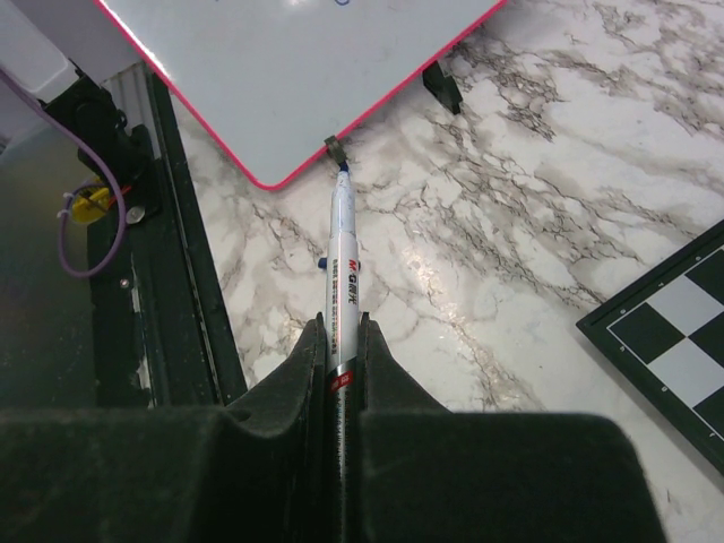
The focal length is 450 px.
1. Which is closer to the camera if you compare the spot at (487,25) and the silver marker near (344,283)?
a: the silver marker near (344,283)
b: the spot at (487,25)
a
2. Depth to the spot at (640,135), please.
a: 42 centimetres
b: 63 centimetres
a
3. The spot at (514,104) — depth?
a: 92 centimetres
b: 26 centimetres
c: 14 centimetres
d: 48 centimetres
d
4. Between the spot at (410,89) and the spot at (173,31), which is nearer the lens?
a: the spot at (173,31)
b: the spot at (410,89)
a
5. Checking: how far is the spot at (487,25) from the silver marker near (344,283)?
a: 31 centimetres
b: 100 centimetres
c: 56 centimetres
c
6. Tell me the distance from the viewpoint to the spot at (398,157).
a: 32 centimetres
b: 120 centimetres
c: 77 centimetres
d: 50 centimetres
d
